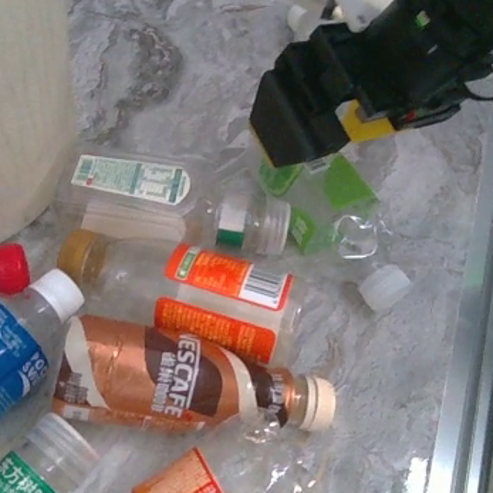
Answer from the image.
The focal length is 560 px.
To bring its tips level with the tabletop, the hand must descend 26.0 cm.
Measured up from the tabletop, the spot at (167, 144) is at 0.0 cm.
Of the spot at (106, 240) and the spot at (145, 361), the spot at (145, 361) is higher.
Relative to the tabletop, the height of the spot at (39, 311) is 4.5 cm.
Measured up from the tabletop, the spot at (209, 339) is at 4.1 cm.
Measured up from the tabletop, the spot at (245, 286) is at 6.2 cm.
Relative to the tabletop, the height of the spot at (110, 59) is 0.0 cm.
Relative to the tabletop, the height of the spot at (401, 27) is 18.2 cm.
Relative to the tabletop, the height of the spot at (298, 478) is 4.8 cm.
